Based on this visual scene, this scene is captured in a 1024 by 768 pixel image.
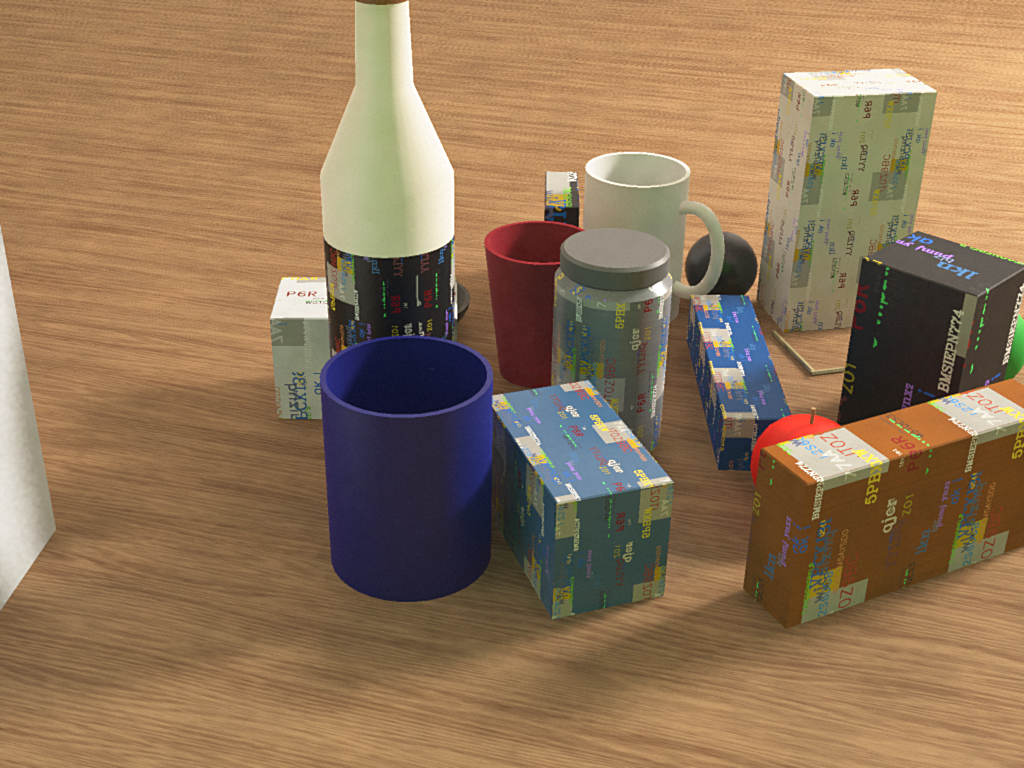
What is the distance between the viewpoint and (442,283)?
76.0 centimetres

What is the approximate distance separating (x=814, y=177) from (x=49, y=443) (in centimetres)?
55.3

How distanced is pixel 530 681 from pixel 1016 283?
0.400 meters

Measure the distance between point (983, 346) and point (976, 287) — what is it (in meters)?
0.044

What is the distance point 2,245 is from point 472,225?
0.558 metres

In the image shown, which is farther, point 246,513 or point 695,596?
point 246,513

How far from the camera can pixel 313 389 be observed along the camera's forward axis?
860mm

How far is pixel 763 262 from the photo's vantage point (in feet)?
3.364

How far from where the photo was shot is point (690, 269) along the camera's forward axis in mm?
1021

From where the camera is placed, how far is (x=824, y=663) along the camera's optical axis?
66.6cm

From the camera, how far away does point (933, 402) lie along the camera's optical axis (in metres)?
0.719

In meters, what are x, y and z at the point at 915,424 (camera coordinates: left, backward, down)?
(-0.214, -0.698, 0.022)

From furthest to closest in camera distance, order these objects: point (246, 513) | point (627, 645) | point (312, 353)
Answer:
point (312, 353), point (246, 513), point (627, 645)

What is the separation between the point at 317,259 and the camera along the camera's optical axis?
43.50 inches

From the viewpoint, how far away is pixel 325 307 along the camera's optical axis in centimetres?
85.0

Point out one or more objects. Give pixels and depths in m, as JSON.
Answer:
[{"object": "box", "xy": [928, 325], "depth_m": 0.802}]

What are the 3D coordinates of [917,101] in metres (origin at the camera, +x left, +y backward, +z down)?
(-0.286, -0.925, -0.199)

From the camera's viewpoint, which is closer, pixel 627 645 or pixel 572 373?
pixel 627 645
